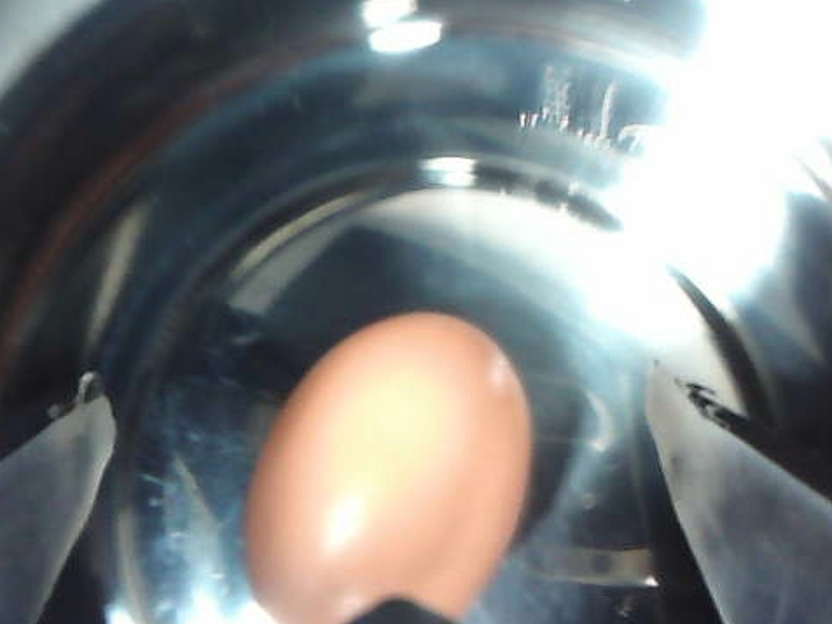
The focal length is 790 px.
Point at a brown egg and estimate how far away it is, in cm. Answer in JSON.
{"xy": [388, 476], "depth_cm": 11.3}
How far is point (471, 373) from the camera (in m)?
0.124
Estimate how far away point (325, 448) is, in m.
0.119
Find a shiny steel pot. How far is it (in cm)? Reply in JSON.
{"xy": [250, 91], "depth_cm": 16.2}
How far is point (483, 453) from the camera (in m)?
0.118
